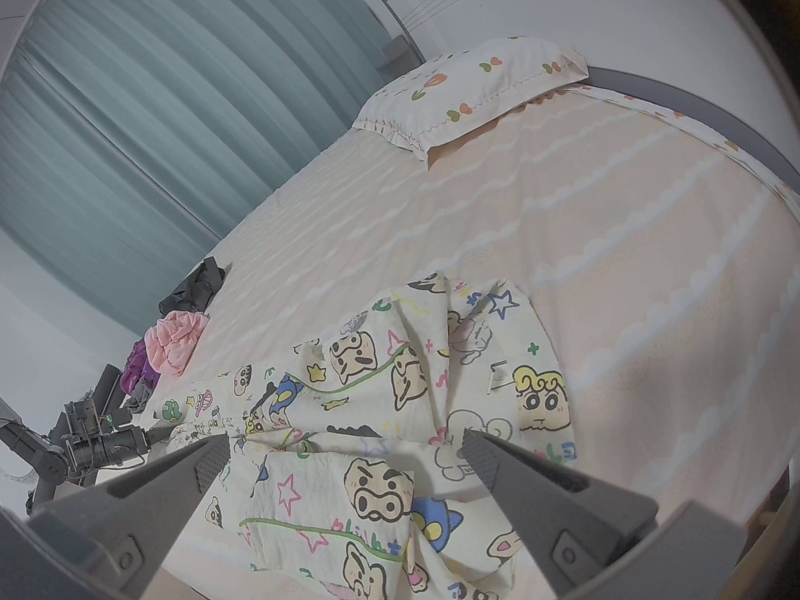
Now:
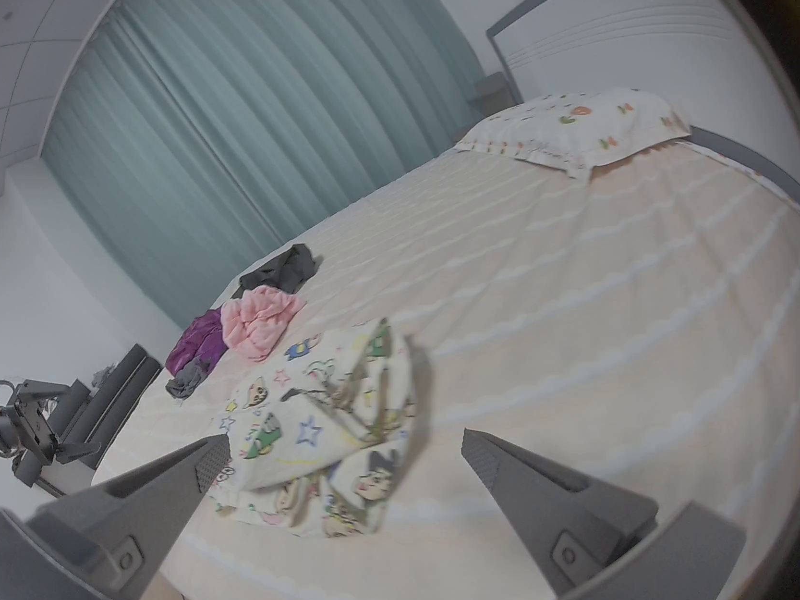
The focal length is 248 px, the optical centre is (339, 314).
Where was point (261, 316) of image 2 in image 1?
[174, 339]
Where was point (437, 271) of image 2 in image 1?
[279, 288]
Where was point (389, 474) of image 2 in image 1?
hidden
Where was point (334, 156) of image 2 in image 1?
[250, 149]
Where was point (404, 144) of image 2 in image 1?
[318, 125]
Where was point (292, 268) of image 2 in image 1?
[201, 284]
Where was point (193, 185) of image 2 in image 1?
[124, 203]
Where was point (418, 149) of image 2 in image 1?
[332, 127]
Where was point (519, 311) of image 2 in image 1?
[306, 332]
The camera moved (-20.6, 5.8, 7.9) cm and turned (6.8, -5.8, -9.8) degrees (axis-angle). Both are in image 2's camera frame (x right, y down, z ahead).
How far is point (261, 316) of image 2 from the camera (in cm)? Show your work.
Match in image 1: (174, 339)
Lens distortion: too large to triangulate
Depth: about 50.4 cm
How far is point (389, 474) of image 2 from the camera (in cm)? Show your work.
Match in image 1: hidden, so can't triangulate
Depth: about 17.2 cm
